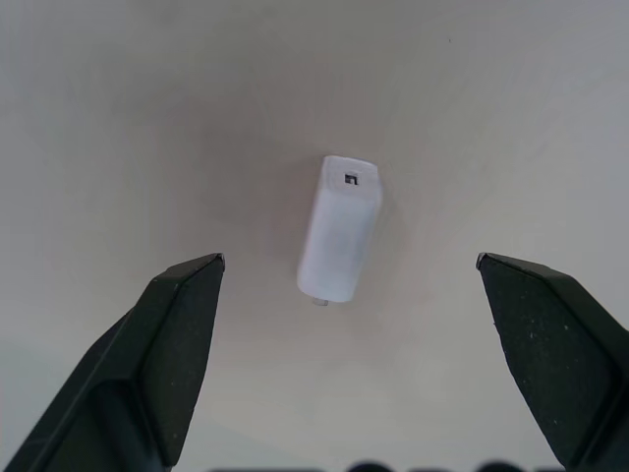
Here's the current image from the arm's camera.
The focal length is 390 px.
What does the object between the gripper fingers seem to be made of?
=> Smooth plastic
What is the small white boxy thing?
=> It looks like a small charger or adapter, with a dark port-like opening at one end.
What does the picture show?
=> A small white boxy object lies on a plain pale surface between two dark gripper fingers.
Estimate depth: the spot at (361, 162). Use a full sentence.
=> The camera is separated from the spot at (361, 162) by 6.0 inches.
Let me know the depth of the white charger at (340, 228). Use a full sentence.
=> The white charger at (340, 228) lies at roughly 5.5 inches from the camera.
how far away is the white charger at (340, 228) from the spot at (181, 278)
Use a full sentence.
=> The spot at (181, 278) and the white charger at (340, 228) are 2.9 inches apart.
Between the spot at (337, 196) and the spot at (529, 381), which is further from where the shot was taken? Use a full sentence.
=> Of the spot at (529, 381) and the spot at (337, 196), the more distant from the viewpoint is the spot at (337, 196).
